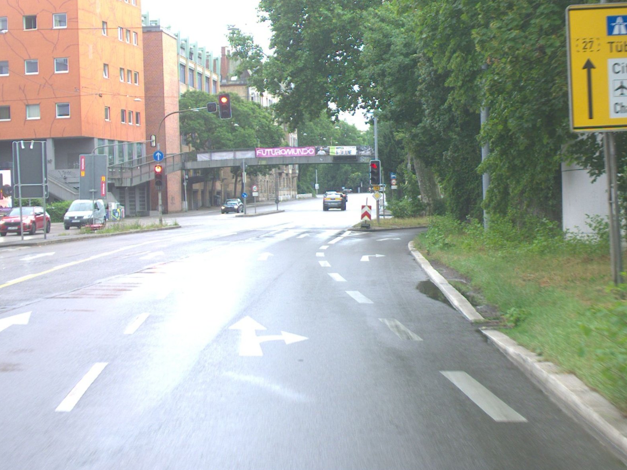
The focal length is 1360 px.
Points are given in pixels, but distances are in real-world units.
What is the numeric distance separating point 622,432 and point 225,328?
8.31 meters

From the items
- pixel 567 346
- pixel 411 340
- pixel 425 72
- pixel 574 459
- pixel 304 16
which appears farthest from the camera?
pixel 304 16

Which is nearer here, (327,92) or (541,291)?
(541,291)

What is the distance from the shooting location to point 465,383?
12.1 m

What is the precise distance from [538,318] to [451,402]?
21.2ft

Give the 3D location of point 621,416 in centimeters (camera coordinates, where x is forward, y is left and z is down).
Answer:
(962, -218, 128)

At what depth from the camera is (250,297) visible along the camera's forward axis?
73.4 ft

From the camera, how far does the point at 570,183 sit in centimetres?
3903

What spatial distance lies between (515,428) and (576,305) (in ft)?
23.9

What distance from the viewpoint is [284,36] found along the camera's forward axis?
79165mm

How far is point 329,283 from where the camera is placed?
26.3m

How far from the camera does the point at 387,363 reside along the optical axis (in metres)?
13.4

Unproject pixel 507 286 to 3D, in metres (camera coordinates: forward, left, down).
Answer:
(21.68, -3.09, 0.82)

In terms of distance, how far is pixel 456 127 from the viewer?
4438 centimetres

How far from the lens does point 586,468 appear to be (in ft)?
27.2

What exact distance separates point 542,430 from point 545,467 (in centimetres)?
132

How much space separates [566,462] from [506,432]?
0.98 meters

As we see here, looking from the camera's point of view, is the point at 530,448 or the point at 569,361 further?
the point at 569,361

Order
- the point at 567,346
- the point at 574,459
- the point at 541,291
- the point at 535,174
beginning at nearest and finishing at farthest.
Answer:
1. the point at 574,459
2. the point at 567,346
3. the point at 541,291
4. the point at 535,174

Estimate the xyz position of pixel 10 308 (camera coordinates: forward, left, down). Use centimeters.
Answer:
(1922, 425, 102)

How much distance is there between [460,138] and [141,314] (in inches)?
1372

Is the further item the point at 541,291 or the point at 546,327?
the point at 541,291

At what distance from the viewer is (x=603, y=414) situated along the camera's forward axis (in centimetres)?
977
